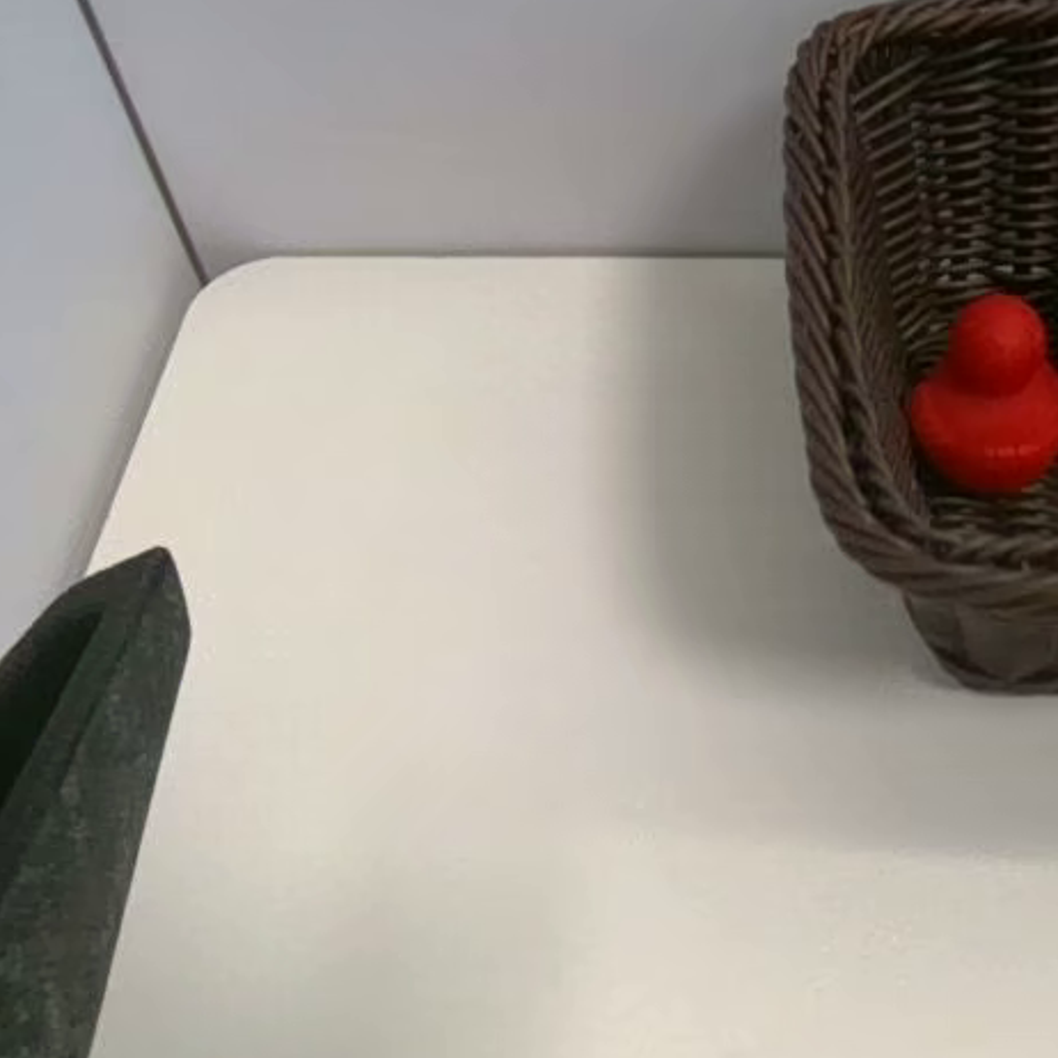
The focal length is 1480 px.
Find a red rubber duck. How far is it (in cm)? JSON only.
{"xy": [990, 406], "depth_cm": 40.4}
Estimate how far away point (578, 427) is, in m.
0.473
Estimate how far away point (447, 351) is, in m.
0.499
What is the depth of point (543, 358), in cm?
49.1
